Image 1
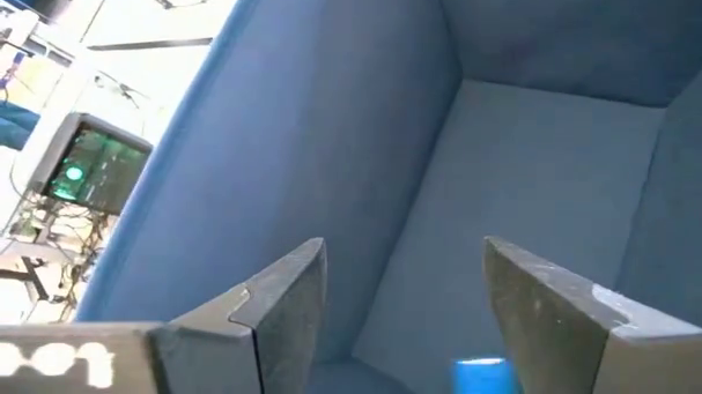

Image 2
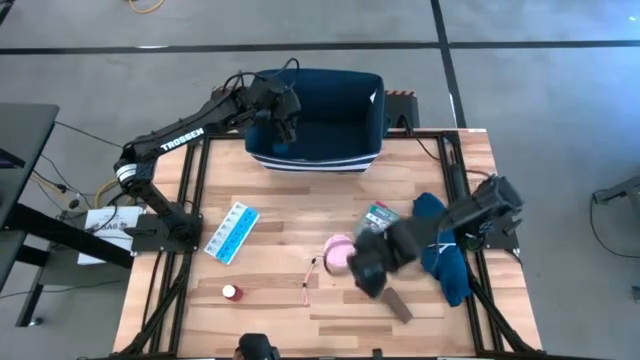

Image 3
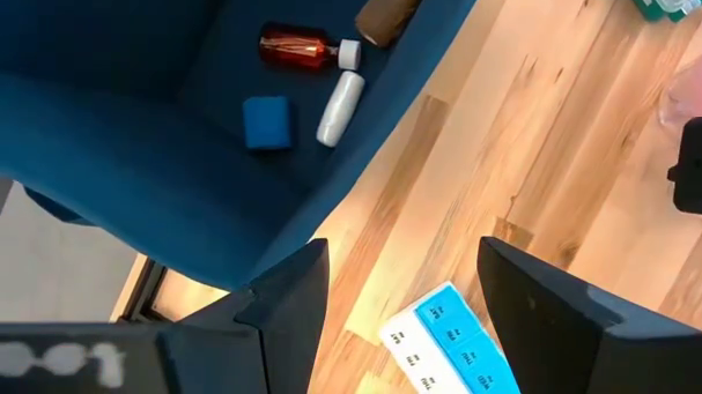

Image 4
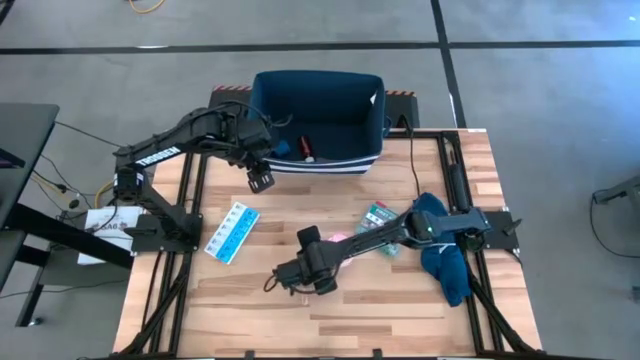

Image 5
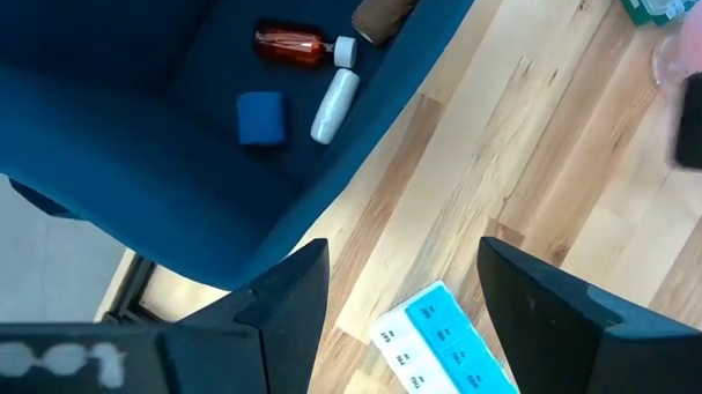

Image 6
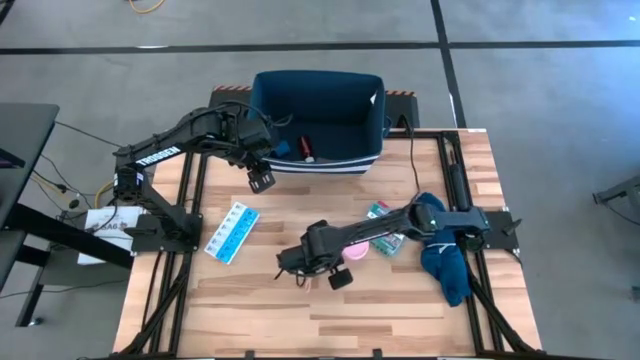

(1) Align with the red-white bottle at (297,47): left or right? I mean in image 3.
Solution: With the gripper as reference, the red-white bottle at (297,47) sits to the left.
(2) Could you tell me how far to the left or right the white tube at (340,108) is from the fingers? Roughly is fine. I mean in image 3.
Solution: The off-center distance of the white tube at (340,108) from the gripper centerline is 5 cm left.
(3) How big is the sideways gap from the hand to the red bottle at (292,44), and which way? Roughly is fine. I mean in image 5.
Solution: Taken left-right from the claw, the red bottle at (292,44) is located 10 cm left.
